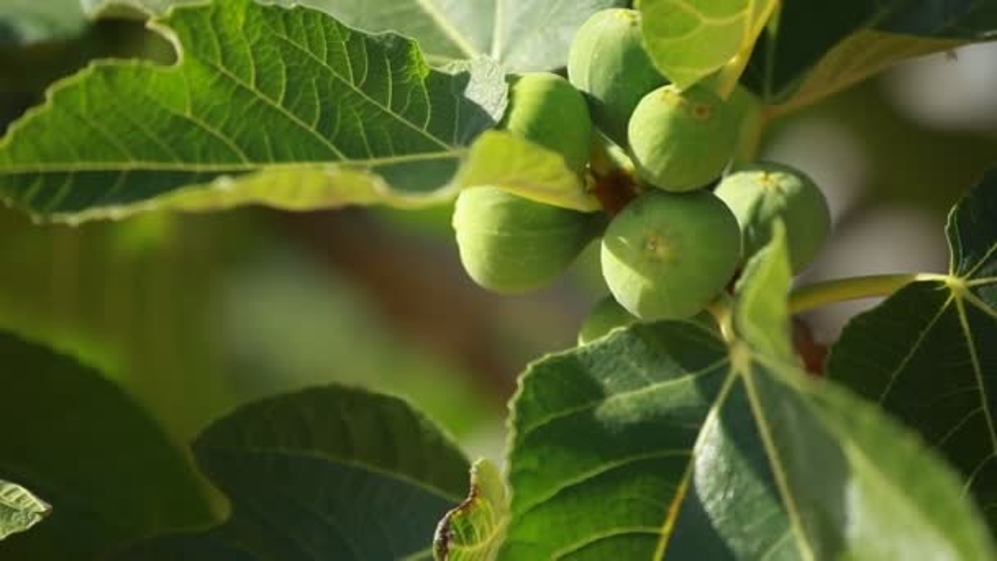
What would you say the width of the fig cluster near (x=637, y=186) is?
a) 12.9 centimeters
b) 8.9 centimeters
c) 4.2 centimeters
d) 6.1 centimeters
b) 8.9 centimeters
Jaw opening for the fig stem near (x=853, y=289)?
0.5 centimeters
Looking at the picture, what's the actual width of the unripe fig near (x=517, y=238)?
a) 1.8 centimeters
b) 3.3 centimeters
b) 3.3 centimeters
